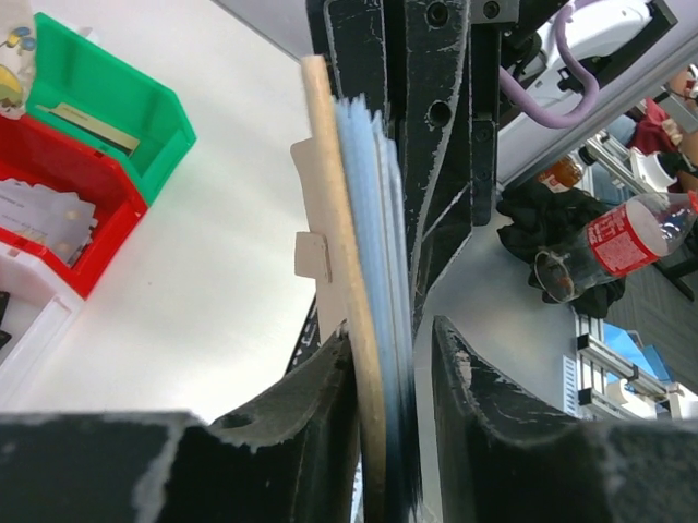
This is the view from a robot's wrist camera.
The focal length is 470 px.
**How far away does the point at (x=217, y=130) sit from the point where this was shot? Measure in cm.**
65.8 centimeters

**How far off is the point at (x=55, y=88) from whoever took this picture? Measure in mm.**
563 millimeters

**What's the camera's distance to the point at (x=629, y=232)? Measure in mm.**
684 millimeters

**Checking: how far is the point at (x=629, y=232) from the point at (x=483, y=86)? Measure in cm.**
62.5 centimeters

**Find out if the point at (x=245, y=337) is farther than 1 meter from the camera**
no

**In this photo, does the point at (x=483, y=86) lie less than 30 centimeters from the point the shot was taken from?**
yes

